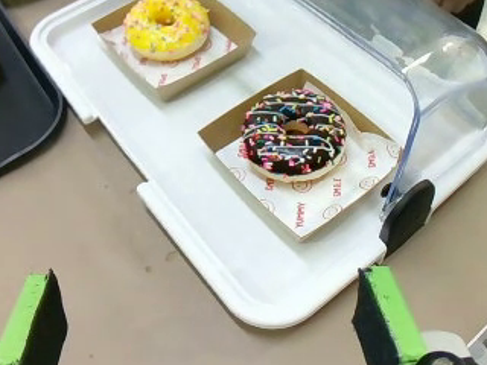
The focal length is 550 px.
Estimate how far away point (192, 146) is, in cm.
50.9
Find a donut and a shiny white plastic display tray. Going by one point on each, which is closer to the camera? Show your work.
Donut: pixel (296, 134), depth ~ 47.7 cm
Shiny white plastic display tray: pixel (271, 279), depth ~ 42.2 cm
Depths: 42.2 < 47.7
Closer to the camera: shiny white plastic display tray
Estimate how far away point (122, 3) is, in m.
0.639
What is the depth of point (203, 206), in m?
0.468
